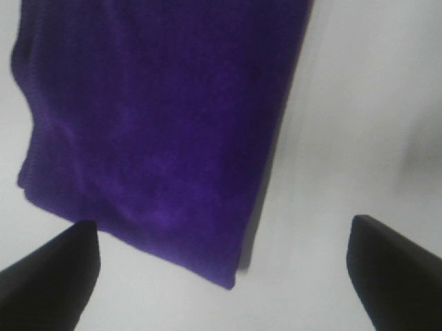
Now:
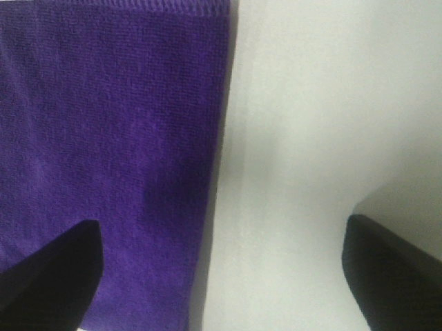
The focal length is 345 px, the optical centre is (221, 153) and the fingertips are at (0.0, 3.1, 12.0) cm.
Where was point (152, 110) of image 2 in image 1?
[237, 64]
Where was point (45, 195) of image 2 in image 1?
[130, 138]
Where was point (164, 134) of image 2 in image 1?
[244, 84]
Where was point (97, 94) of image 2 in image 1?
[190, 51]
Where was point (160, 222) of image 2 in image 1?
[231, 159]
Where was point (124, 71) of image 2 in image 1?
[217, 31]
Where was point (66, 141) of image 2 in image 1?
[156, 91]
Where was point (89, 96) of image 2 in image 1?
[182, 52]
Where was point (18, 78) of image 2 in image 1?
[120, 38]
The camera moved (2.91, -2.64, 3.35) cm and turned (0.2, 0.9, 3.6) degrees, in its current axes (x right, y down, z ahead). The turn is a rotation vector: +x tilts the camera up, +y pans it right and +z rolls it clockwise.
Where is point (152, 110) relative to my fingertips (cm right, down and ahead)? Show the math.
In image 1: (237, 64)
Lens distortion: small
With the camera's turn undone = (237, 64) rotated by (-0.2, -0.9, -3.6) degrees = (226, 65)
Parallax in x = 226 − 152 = 74 px
Pixels from centre = 226 − 221 = 5 px
Depth = (focal length × move right − pixels from centre × move ahead) ÷ parallax = (345 × 2.91 − 5 × 3.35) ÷ 74 = (1003.95 − 16.75) ÷ 74 = 987.2 ÷ 74 = 13.3 cm
Right of the camera = (x − centre x) × depth ÷ focal length = (152 − 221) × 13.3 ÷ 345 = -2.7 cm
Down from the camera = (y − centre y) × depth ÷ focal length = (110 − 153) × 13.3 ÷ 345 = -1.7 cm
From the fingertips = (right, down, depth) − fingertips = (-2.7, -1.7, 13.3) − (0.0, 3.1, 12.0) = (-2.7, -4.8, 1.3) cm
Between the fingers? no
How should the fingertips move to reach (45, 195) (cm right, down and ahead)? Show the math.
In image 1: (130, 138)
Lens distortion: small
With the camera's turn undone = (130, 138) rotated by (-0.2, -0.9, -3.6) degrees = (123, 145)
Parallax in x = 123 − 45 = 78 px
Pixels from centre = 123 − 221 = -98 px
Depth = (focal length × move right − pixels from centre × move ahead) ÷ parallax = (345 × 2.91 − (-98) × 3.35) ÷ 78 = (1003.95 − (-328.3)) ÷ 78 = 1332.25 ÷ 78 = 17.1 cm
Right of the camera = (x − centre x) × depth ÷ focal length = (45 − 221) × 17.1 ÷ 345 = -8.7 cm
Down from the camera = (y − centre y) × depth ÷ focal length = (195 − 153) × 17.1 ÷ 345 = 2.1 cm
From the fingertips = (right, down, depth) − fingertips = (-8.7, 2.1, 17.1) − (0.0, 3.1, 12.0) = (-8.7, -1.0, 5.1) cm
Between the fingers? no
